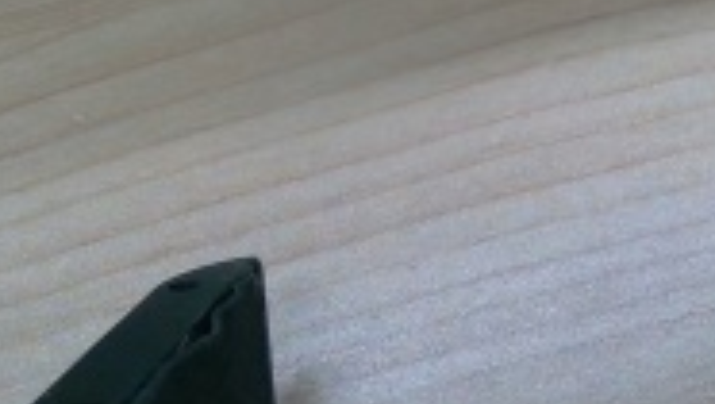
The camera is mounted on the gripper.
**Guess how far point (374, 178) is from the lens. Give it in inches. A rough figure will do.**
5 inches

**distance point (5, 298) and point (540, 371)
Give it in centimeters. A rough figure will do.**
7 centimeters

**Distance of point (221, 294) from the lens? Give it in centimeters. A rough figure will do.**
8 centimeters

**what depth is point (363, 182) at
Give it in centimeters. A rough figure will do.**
12 centimeters

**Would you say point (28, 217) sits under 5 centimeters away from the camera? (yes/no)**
no

